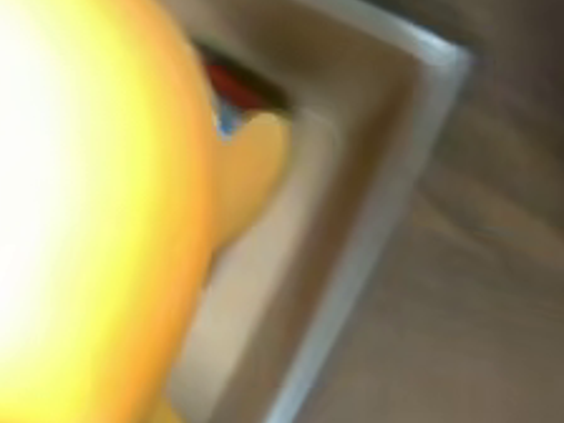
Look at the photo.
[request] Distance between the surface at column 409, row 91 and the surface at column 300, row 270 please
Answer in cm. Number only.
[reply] 8.9
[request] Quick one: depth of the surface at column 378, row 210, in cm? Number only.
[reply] 24.0
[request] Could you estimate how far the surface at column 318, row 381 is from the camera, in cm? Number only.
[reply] 31.9
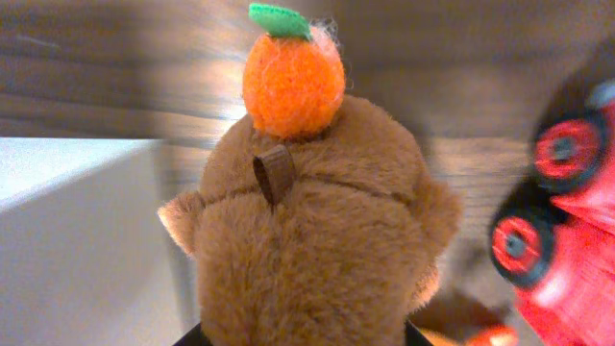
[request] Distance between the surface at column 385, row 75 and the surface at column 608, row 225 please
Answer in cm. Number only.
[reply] 9.1
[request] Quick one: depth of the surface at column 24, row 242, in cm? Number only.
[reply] 8.3
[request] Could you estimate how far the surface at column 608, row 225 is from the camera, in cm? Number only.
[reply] 9.9
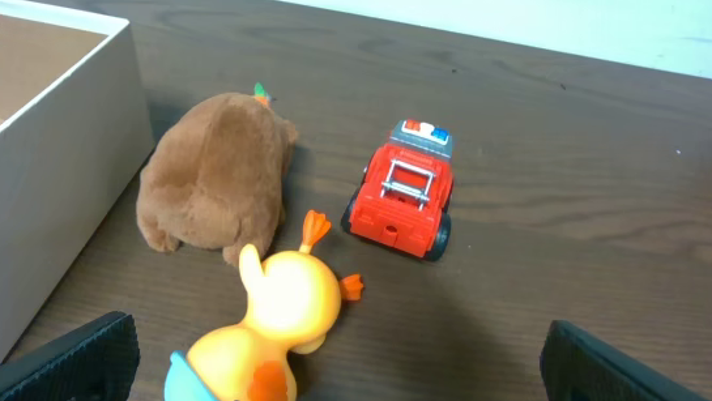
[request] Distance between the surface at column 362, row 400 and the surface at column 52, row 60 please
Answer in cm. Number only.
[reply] 29.7
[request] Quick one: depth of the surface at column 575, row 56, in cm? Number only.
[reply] 58.6
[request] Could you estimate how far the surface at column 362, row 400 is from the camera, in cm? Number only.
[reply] 22.2
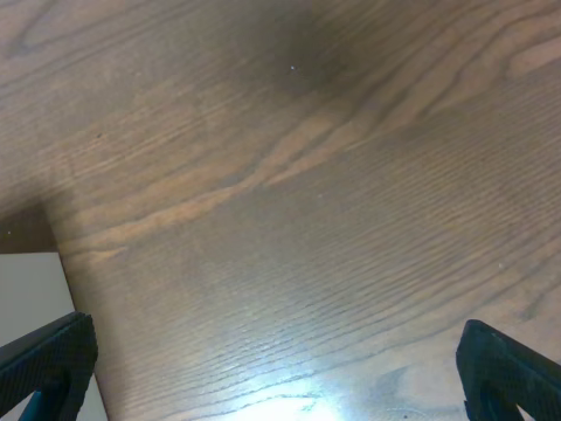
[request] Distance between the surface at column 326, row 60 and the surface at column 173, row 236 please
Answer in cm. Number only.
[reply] 21.1
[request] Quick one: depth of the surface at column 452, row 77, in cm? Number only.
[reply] 32.3
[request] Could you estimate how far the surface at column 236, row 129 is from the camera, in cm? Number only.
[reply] 34.5
